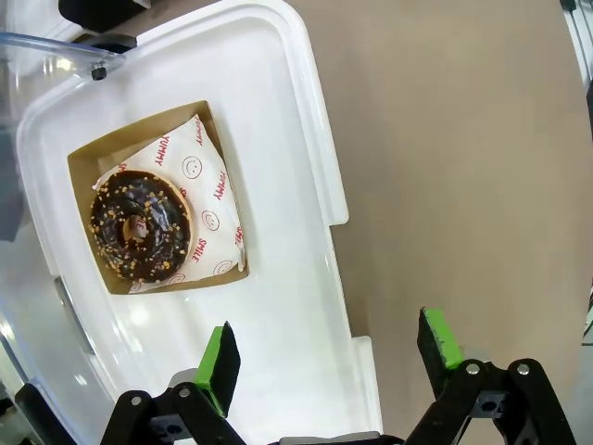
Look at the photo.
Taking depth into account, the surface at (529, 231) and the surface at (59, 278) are 0.469 m apart.
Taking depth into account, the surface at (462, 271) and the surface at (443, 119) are 0.127 m apart.
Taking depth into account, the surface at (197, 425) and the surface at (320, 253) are 0.188 m apart.
